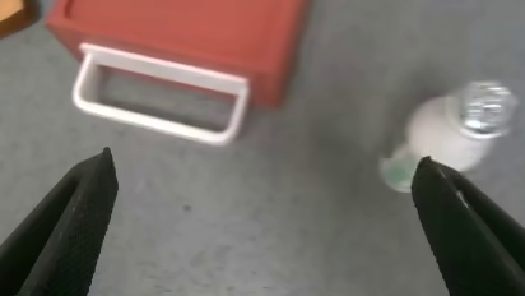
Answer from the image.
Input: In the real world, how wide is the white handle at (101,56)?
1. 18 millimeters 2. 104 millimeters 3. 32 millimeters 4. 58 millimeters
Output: 4
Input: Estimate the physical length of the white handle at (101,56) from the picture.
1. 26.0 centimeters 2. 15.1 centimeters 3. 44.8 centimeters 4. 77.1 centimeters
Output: 2
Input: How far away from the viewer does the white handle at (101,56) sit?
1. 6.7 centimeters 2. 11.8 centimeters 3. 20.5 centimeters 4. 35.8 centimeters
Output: 4
